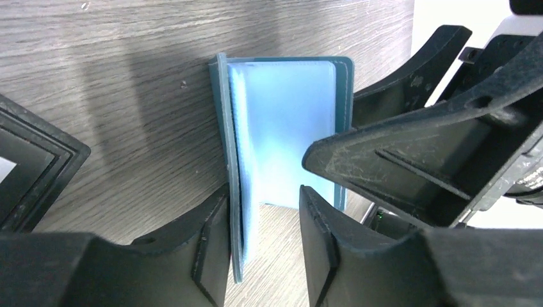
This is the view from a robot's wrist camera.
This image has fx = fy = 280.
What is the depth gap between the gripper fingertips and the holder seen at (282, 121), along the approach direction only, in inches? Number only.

1.1

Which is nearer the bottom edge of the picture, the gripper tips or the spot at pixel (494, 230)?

the spot at pixel (494, 230)

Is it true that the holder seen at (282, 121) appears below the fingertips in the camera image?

no

